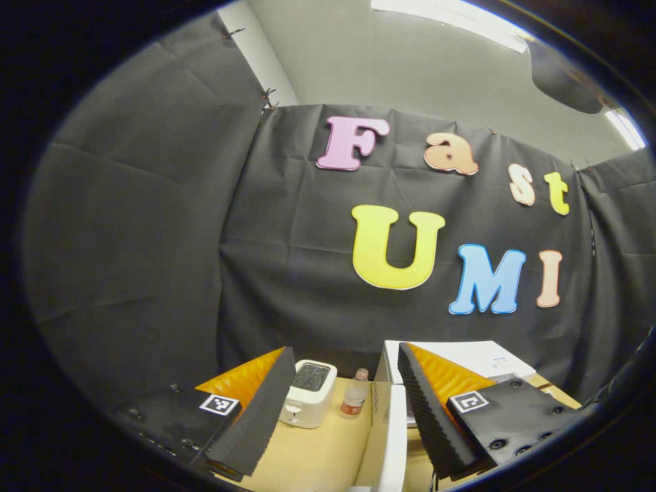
From the viewpoint of this photo, the white toaster @ (310, 393) is 0.427 metres away.
Measured from the camera, the farther of the small bottle @ (355, 394) and pixel (300, 324) is pixel (300, 324).
Along the viewing axis, pixel (470, 145) lies beyond the microwave @ (462, 355) by 0.291 metres.
Measured from the camera, pixel (219, 208) is 0.753 metres away.
The direct distance between the white toaster @ (310, 393) and the small bottle @ (355, 394) works out to 0.133 metres.
Pixel (222, 275) lies at roughly 0.794 metres from the camera.
The actual distance between pixel (219, 208) and pixel (222, 275) is close to 0.296 metres.
Pixel (427, 161) has a depth from the camera of 0.804 metres.
